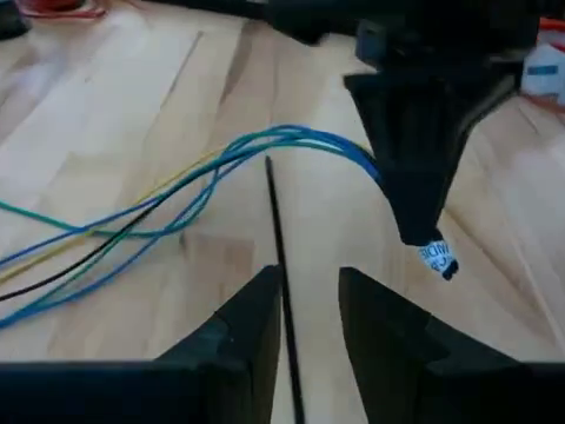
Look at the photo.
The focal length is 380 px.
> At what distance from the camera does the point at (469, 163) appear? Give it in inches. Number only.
13.6
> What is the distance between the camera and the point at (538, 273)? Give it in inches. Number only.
10.5
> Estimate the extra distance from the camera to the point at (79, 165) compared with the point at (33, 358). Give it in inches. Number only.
3.6
